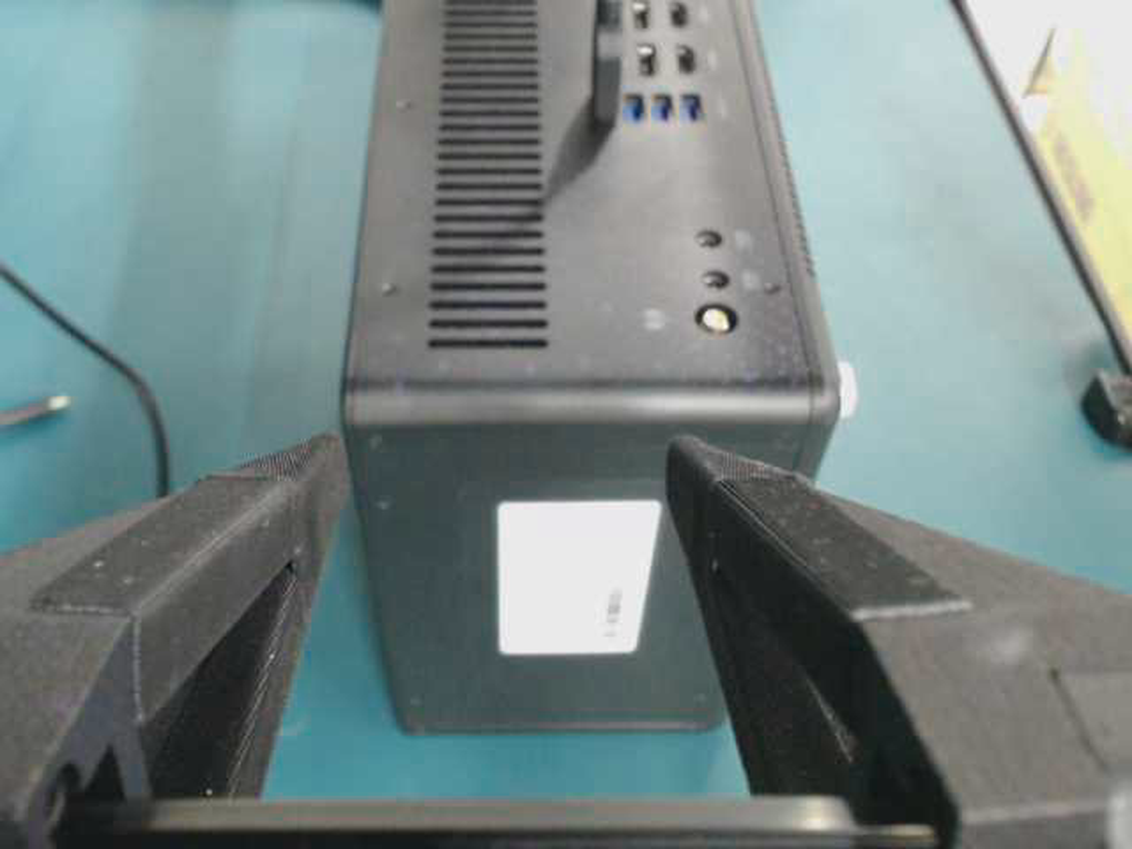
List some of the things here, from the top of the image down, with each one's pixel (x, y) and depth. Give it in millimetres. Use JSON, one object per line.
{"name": "black computer case", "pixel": [549, 296], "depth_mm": 284}
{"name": "black cable", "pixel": [140, 386], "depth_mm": 500}

